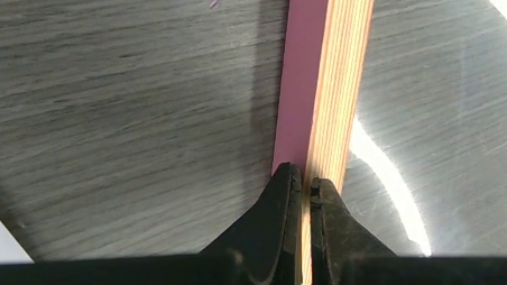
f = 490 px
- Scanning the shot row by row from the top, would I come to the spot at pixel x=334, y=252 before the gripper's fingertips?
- no
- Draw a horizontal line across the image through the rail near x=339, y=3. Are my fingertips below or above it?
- below
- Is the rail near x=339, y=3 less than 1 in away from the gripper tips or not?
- no
